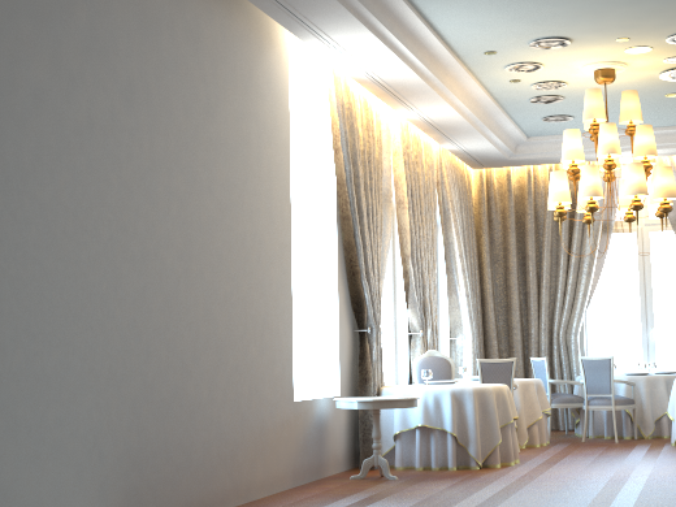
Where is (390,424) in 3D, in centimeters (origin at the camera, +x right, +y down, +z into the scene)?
(55, 179, 1212)

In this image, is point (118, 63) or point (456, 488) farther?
point (456, 488)

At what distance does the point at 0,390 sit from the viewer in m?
6.26

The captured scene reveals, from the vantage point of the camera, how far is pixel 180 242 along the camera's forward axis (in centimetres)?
844

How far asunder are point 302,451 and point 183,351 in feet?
8.77

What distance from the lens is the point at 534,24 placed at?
1107 centimetres

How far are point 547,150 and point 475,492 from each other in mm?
8238

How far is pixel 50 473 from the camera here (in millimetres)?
6687

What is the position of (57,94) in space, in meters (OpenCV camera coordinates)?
(-1.69, -0.96, 6.92)

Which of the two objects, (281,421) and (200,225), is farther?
(281,421)

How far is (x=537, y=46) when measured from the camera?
1180cm

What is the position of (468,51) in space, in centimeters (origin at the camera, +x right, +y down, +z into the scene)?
(137, -212, 1203)

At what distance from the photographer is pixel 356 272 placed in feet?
40.0

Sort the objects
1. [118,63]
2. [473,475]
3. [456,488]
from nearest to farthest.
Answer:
[118,63] < [456,488] < [473,475]

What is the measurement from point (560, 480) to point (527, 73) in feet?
15.7

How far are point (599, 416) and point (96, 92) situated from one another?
10421mm

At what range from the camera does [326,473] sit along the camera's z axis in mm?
11359

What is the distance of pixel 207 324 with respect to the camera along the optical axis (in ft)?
29.0

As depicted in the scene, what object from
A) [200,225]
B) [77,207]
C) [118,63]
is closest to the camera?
[77,207]

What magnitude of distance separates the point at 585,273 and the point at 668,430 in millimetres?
2866

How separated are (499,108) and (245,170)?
588 cm

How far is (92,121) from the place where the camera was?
7.31 meters
